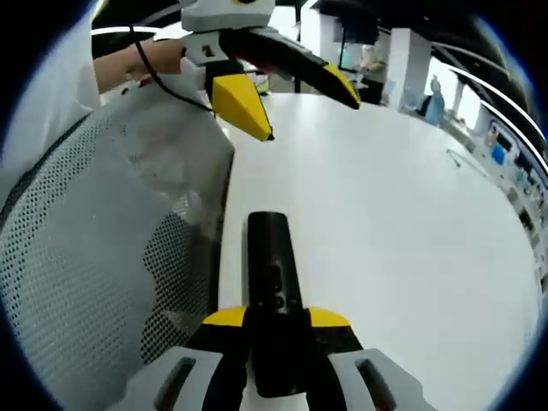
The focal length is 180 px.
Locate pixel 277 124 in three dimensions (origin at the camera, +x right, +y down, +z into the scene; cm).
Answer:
(0.7, -20.2, 34.7)

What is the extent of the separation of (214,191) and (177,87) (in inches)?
5.92

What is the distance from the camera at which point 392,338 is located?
0.101 meters

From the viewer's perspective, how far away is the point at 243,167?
23.9cm

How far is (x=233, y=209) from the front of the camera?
0.190 metres

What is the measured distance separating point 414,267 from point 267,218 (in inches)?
6.32

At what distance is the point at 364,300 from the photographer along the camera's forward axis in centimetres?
12.7

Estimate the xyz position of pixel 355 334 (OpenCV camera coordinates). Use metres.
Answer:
(0.063, 0.089, 0.110)

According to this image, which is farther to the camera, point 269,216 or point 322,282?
point 269,216

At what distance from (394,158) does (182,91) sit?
0.366 metres

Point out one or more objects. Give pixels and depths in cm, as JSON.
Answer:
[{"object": "black remote", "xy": [272, 274], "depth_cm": 12.7}]

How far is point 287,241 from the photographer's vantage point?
15.3 cm

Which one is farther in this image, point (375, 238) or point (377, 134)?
point (377, 134)

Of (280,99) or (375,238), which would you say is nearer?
(375,238)

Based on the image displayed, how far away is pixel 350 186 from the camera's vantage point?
21.8 cm

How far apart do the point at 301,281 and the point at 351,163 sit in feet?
0.661

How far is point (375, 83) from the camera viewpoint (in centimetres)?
147.7

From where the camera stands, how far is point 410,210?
19.2cm
